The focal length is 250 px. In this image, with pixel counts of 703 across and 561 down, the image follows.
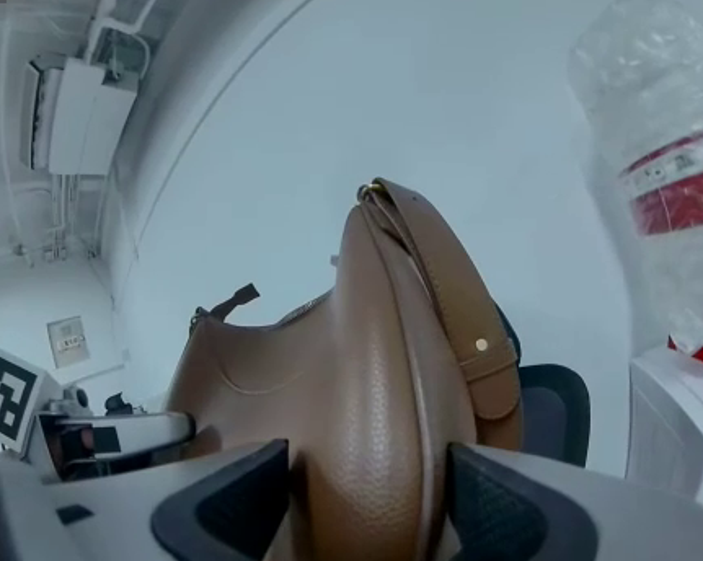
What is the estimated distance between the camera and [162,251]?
1.317 meters

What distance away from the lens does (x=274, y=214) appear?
758 millimetres

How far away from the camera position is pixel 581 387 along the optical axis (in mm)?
276

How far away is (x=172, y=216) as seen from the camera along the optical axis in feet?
3.928

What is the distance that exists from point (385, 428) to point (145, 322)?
7.924 feet

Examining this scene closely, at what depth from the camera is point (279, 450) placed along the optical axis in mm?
72

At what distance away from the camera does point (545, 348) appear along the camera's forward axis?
394 mm

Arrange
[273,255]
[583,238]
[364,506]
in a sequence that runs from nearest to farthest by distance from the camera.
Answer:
[364,506]
[583,238]
[273,255]

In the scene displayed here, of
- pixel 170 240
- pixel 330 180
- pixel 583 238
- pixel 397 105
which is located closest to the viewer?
pixel 583 238

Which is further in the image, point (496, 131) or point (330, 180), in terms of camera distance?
point (330, 180)

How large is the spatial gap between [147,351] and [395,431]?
264.2 centimetres

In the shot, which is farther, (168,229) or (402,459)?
(168,229)

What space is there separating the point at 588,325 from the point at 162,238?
187.4 cm

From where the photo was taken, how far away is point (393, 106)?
536 millimetres

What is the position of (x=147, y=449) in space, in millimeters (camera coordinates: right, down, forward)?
(-151, 114, 123)

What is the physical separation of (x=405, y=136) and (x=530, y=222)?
32.7 centimetres

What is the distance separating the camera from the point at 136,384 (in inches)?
99.28

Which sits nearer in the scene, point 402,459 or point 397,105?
point 402,459

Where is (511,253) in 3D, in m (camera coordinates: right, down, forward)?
(0.309, -0.062, 0.432)

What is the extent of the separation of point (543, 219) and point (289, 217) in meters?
0.637

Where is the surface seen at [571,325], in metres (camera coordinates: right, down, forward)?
(0.424, 0.070, 0.369)

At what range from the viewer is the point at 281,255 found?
0.756 metres

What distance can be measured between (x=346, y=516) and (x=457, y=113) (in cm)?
63.8
